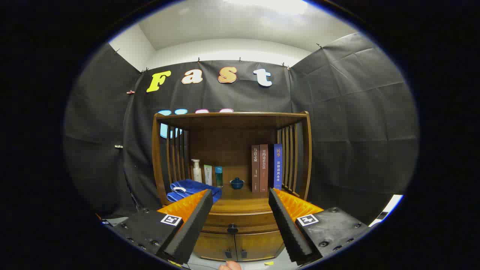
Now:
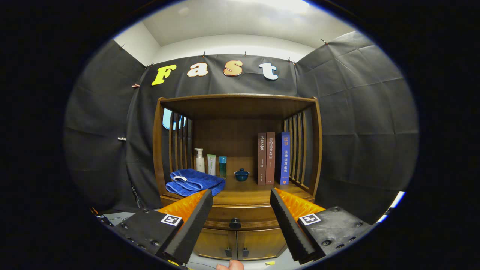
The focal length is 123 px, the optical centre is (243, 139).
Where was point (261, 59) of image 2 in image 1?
[255, 65]
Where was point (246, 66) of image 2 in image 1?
[240, 73]
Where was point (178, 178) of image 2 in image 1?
[178, 189]
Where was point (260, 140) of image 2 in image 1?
[254, 152]
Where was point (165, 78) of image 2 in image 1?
[159, 85]
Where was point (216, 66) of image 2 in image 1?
[210, 73]
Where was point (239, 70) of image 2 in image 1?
[234, 77]
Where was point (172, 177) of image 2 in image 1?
[172, 188]
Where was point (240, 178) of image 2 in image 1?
[236, 186]
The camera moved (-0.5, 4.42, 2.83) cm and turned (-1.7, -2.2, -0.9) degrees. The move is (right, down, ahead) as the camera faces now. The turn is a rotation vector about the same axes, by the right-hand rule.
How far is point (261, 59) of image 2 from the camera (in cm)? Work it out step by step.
In image 1: (255, 65)
Lens distortion: too large to triangulate
Estimated depth: about 122.6 cm
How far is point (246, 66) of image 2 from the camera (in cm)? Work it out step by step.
In image 1: (240, 73)
Lens distortion: too large to triangulate
Estimated depth: about 118.8 cm
